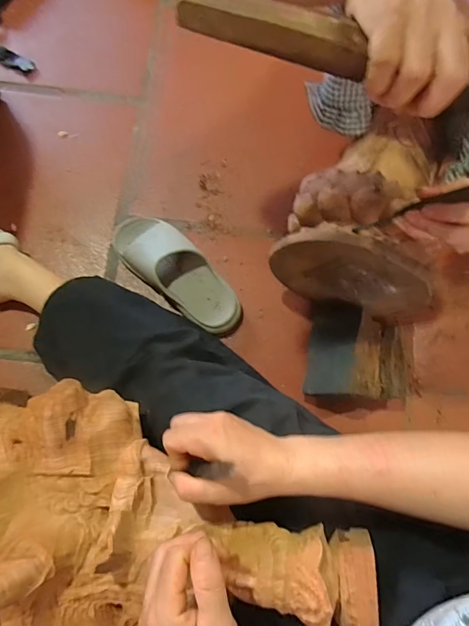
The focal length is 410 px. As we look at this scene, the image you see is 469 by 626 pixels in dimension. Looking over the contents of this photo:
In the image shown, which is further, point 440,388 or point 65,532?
point 440,388

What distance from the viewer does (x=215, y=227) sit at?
0.73 metres

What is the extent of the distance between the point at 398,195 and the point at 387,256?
0.295 ft

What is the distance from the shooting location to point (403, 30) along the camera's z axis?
27.0 centimetres

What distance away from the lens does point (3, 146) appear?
76.5 cm

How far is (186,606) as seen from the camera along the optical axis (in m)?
0.29

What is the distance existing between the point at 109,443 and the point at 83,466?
3.4cm

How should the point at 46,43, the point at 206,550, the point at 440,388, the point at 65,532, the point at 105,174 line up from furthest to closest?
the point at 46,43, the point at 105,174, the point at 440,388, the point at 65,532, the point at 206,550

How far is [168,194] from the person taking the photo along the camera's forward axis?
0.74 metres

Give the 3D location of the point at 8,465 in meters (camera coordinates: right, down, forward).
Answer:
(-0.247, 0.166, 0.445)

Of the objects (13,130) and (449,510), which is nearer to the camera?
(449,510)

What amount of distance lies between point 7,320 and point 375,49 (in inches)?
25.56

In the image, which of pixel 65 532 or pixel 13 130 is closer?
pixel 65 532

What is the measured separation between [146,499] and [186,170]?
0.58m

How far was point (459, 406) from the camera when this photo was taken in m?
0.66

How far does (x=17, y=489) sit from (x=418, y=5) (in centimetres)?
55.4

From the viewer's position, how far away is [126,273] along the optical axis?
707 mm

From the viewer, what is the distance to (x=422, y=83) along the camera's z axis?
0.28 m

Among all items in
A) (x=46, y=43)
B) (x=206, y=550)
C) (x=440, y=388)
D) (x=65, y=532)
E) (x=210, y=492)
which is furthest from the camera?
(x=46, y=43)

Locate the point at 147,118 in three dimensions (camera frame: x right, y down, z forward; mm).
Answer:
(-170, -381, 802)

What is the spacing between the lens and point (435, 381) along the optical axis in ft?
2.21

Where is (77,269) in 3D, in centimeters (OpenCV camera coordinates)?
(-26.8, -7.5, 69.9)

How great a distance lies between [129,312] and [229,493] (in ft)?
1.05
